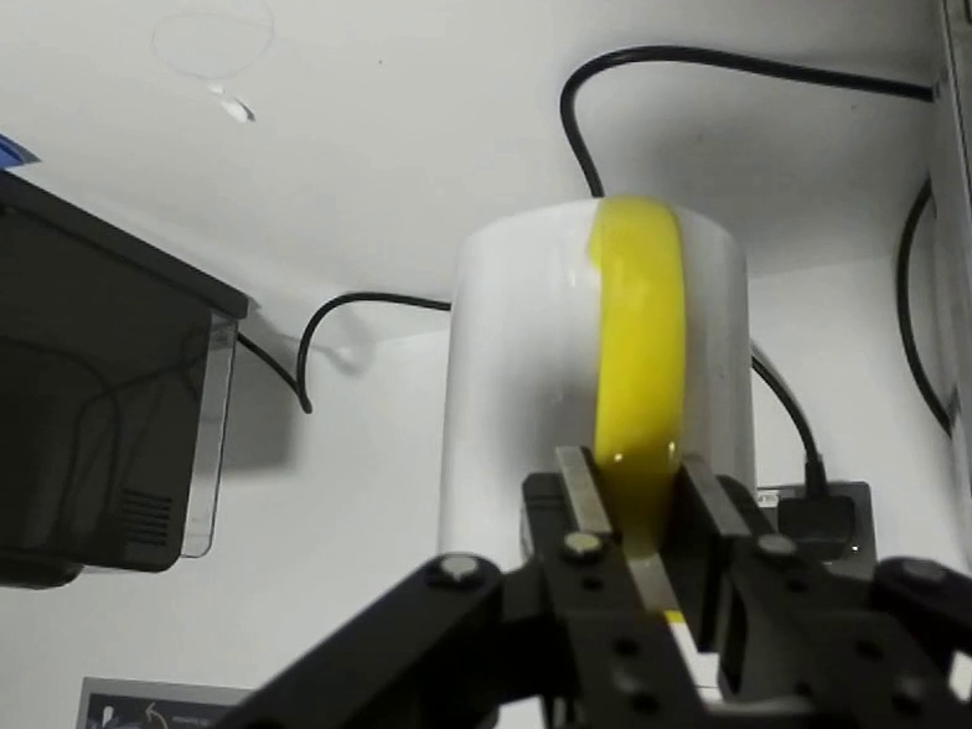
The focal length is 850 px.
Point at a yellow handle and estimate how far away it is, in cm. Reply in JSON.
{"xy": [639, 345], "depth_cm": 15.9}
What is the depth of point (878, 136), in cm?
47.3
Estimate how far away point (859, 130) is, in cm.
46.8
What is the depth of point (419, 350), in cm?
80.4
